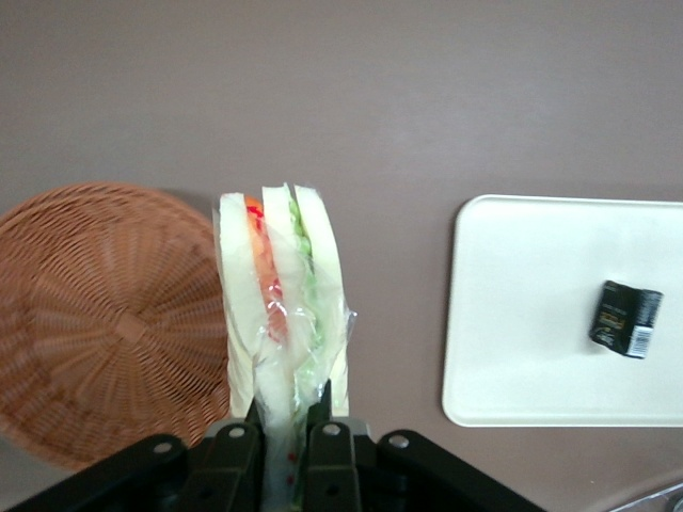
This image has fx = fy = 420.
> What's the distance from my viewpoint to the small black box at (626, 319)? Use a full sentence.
Seen from the camera, the small black box at (626, 319) lies at a depth of 0.429 metres.
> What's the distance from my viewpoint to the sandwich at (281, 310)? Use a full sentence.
Seen from the camera, the sandwich at (281, 310) lies at a depth of 0.144 metres.
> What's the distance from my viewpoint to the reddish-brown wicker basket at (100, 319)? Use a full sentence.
Seen from the camera, the reddish-brown wicker basket at (100, 319) lies at a depth of 0.433 metres.
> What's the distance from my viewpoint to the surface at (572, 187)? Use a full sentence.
Seen from the camera, the surface at (572, 187) lies at a depth of 0.450 metres.
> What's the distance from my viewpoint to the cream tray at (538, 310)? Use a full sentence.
Seen from the camera, the cream tray at (538, 310) lies at a depth of 0.469 metres.
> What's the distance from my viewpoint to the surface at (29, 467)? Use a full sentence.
Seen from the camera, the surface at (29, 467) lies at a depth of 0.466 metres.
